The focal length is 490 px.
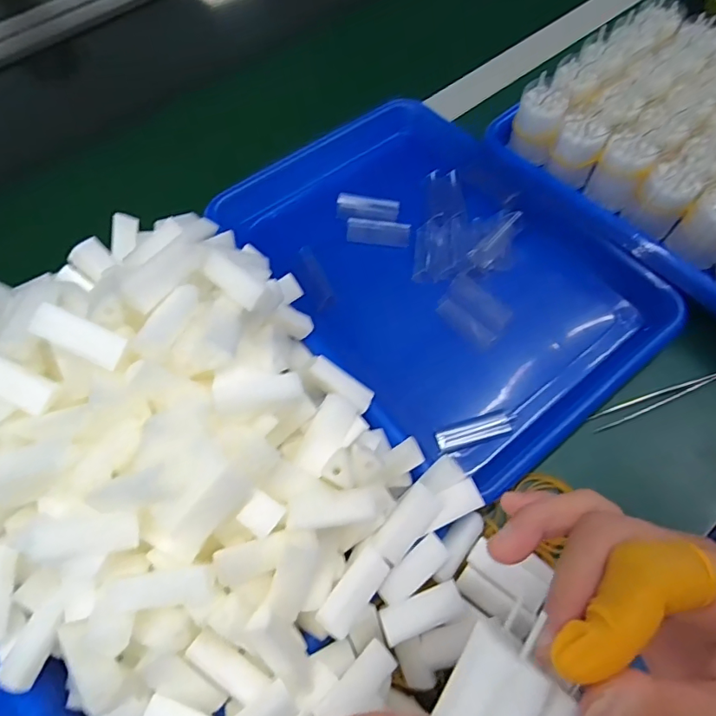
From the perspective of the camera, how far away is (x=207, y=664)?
0.24 metres

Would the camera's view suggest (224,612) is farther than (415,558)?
No

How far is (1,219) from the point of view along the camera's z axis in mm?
1505

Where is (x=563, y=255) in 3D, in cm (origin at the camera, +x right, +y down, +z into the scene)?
(17.2, -8.6, 40.8)

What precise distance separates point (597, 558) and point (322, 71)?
5.879 ft

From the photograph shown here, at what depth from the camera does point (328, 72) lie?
5.195ft

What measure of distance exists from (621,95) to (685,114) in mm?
52

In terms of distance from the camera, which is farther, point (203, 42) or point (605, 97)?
point (203, 42)

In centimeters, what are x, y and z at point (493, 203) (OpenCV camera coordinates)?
(11.9, -13.6, 42.7)

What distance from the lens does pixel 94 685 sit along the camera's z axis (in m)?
0.22

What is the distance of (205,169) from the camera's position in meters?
1.84

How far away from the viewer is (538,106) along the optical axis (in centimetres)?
40.4

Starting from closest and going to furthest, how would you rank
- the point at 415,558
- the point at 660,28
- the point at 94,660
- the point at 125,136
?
1. the point at 94,660
2. the point at 415,558
3. the point at 660,28
4. the point at 125,136

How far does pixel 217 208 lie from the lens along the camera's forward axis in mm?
417

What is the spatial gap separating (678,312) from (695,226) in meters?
0.07

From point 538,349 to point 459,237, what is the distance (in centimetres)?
11.6

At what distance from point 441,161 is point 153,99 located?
1.65 metres

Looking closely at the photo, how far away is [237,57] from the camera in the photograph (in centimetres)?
177.4

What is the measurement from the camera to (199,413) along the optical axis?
23.8 centimetres

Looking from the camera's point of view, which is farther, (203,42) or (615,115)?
(203,42)

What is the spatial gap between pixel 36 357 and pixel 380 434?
20.3 cm

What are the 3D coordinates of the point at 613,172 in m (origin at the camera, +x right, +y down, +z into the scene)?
(0.209, -0.151, 0.398)

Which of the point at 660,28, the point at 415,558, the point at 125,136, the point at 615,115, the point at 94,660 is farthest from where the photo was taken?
the point at 125,136
